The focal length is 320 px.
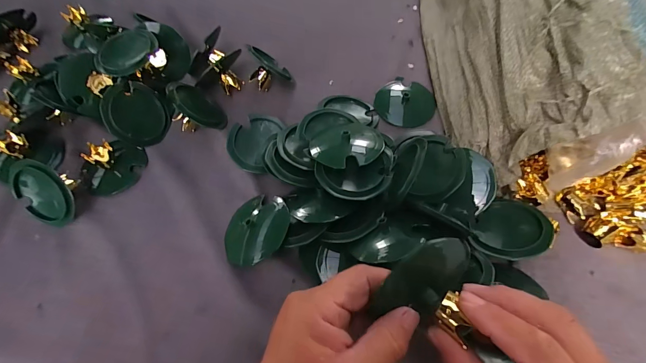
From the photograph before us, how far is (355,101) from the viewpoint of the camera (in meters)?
0.407

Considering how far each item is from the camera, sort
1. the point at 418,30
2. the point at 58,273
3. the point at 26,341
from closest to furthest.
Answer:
the point at 26,341 → the point at 58,273 → the point at 418,30

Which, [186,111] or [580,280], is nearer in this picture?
[580,280]

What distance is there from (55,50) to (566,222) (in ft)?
2.500

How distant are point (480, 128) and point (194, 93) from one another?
0.345m

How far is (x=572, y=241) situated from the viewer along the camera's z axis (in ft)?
1.069

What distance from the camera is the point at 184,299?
30.9 centimetres

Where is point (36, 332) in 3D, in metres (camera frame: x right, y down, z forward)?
(-0.275, 0.145, 0.308)

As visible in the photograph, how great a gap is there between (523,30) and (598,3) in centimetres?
5.9

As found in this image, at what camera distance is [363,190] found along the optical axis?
0.313m

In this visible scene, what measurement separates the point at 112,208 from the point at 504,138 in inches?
16.97

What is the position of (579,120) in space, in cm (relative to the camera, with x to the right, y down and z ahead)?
(20.7, -4.9, 25.9)

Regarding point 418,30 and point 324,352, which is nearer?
point 324,352

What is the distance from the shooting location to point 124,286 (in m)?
0.324

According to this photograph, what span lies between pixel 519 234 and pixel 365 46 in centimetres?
33.4

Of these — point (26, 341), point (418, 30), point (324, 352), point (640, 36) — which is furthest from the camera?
point (418, 30)

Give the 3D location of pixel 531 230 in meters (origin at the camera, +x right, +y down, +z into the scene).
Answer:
(0.197, 0.046, 0.304)

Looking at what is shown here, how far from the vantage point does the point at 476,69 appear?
35.9 cm

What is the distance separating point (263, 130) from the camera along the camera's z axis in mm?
384

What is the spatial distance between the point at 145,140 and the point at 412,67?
14.42 inches

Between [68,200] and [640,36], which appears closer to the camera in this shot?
[640,36]

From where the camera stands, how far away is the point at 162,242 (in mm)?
334

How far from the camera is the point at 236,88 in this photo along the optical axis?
43.2 cm
